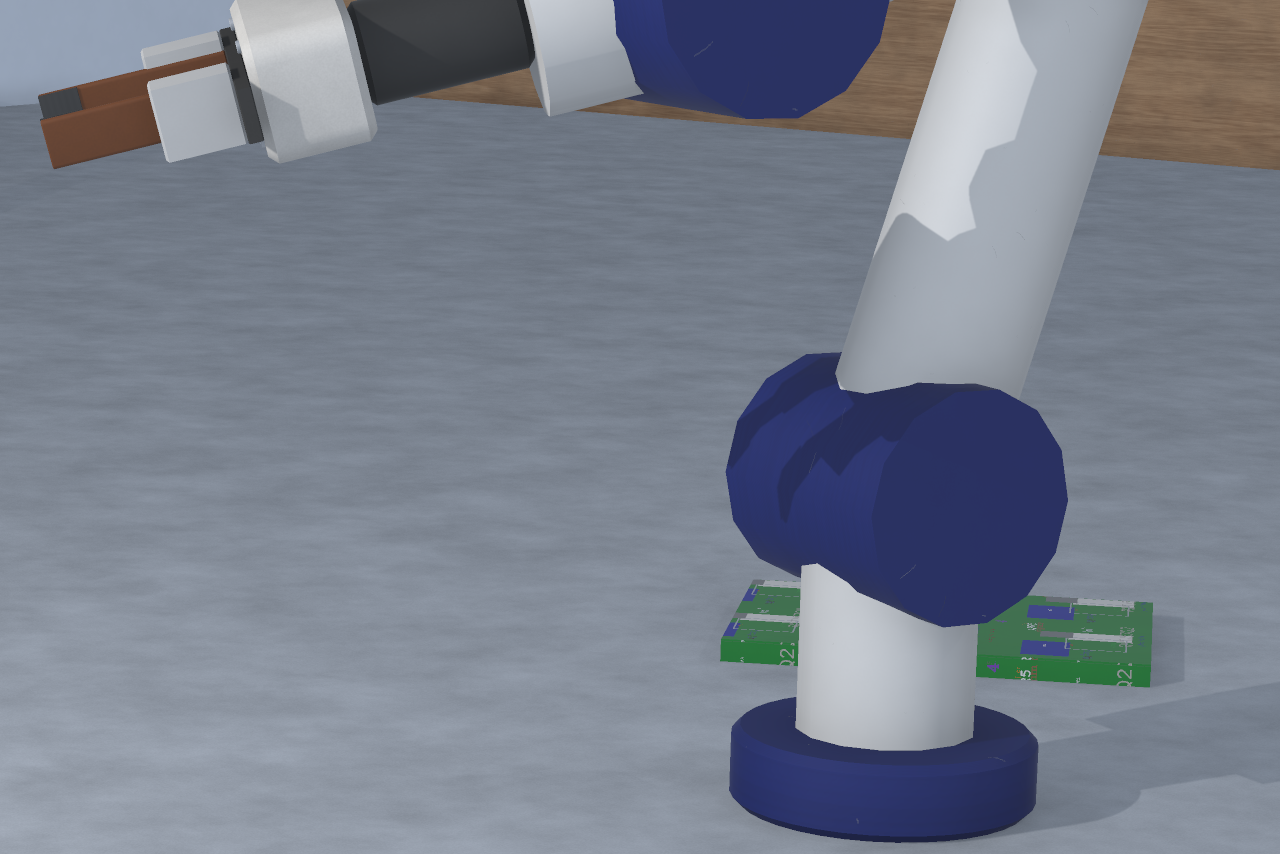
[INFO] estimated depth of the spot at [293, 200]: 402 centimetres
[INFO] farther of the spot at [1270, 85] and the spot at [753, 721]: the spot at [1270, 85]
[INFO] farther target (the spot at [519, 624], the spot at [772, 431]): the spot at [519, 624]
[INFO] Euclidean distance the spot at [1270, 85] to the spot at [1181, 182]: 26 centimetres
